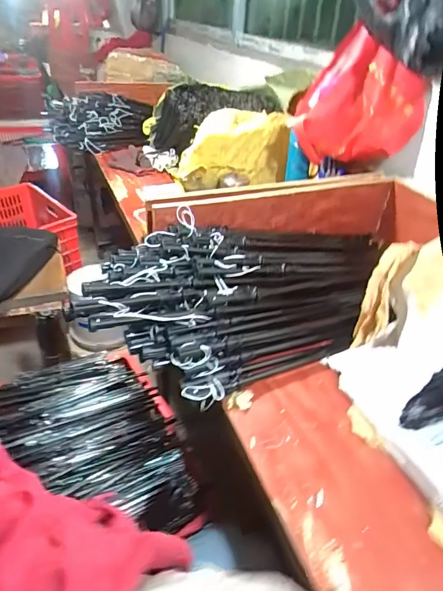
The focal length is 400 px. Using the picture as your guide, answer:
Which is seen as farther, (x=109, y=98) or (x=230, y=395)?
(x=109, y=98)

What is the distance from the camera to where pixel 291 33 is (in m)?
2.02

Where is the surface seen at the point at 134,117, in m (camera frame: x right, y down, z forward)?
(-0.353, -0.719, 1.604)

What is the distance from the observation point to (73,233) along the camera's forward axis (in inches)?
68.09

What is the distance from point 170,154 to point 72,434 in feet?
3.14

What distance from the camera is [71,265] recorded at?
1783 mm

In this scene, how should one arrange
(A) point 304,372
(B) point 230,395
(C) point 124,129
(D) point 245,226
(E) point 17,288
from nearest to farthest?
(B) point 230,395
(A) point 304,372
(D) point 245,226
(E) point 17,288
(C) point 124,129

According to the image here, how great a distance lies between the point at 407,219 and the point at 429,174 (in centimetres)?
12.1

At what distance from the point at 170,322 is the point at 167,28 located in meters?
2.51

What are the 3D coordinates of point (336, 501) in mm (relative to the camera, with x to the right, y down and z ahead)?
(138, 245, 475)

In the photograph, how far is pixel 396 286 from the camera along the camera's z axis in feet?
1.93

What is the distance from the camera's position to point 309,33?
1966mm

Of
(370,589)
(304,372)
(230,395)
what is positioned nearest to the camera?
(370,589)

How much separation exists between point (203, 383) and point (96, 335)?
3.527ft

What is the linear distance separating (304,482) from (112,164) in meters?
1.23

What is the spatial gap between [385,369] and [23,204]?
1931mm

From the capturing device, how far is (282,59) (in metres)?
1.50

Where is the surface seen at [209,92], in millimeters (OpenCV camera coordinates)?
(-46, -756, 1483)

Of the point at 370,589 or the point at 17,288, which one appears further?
the point at 17,288

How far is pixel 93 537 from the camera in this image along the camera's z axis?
0.26 meters

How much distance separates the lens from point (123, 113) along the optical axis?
1600mm

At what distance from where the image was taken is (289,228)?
915 mm

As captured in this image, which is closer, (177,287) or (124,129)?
(177,287)
